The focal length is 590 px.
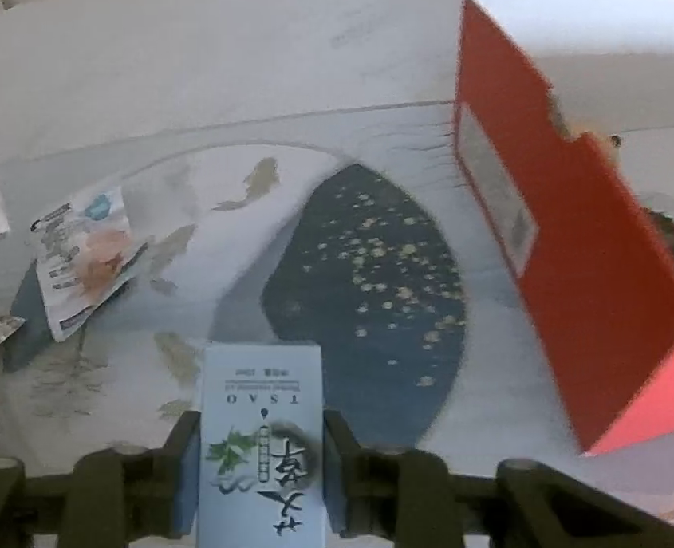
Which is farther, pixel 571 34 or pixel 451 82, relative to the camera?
pixel 451 82

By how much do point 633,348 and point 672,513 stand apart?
94 mm

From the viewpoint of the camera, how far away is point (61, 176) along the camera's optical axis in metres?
0.36

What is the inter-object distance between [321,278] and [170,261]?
8.4 cm

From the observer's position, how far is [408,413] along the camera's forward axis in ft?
0.84

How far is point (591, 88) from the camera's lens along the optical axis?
33.5 cm

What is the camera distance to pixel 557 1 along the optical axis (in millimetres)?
286

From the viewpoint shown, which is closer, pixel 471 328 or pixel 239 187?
pixel 471 328

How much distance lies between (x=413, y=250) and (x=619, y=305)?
13.3 cm

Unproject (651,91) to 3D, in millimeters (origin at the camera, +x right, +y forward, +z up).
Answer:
(212, 343, 120)

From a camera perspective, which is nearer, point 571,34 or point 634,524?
point 634,524

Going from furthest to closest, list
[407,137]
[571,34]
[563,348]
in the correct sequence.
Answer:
1. [407,137]
2. [571,34]
3. [563,348]

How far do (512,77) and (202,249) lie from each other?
7.23 inches

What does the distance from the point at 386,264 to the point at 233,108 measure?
172 millimetres

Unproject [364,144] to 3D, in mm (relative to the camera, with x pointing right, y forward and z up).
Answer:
(18, 368, 81)

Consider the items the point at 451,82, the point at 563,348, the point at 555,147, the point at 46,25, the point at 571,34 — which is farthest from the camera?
the point at 46,25

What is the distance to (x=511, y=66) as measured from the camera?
25.0 cm

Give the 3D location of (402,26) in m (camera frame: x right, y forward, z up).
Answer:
(0.058, 0.462, 0.204)

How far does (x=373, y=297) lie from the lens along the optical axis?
295 mm

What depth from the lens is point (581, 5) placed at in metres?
0.29

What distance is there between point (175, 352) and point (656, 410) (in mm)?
218

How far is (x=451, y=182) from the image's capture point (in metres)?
0.34

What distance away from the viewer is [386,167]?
1.162ft
